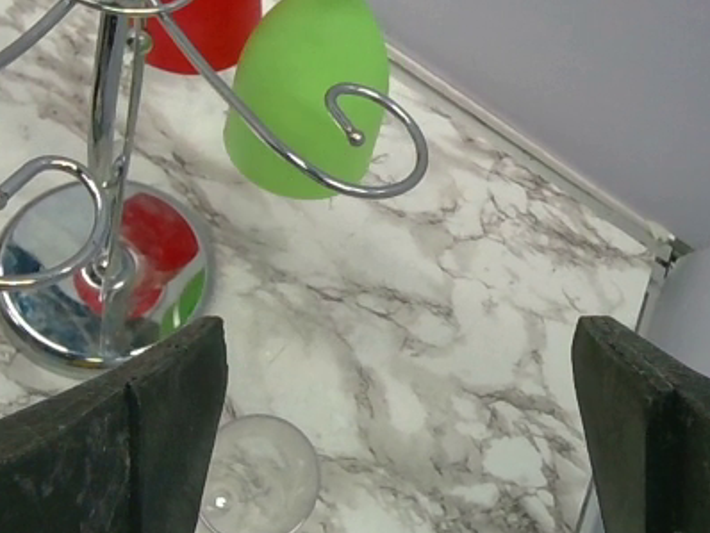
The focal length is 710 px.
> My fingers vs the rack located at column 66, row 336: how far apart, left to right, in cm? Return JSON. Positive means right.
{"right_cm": -23.2}
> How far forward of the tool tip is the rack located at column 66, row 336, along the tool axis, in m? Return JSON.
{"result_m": 0.167}
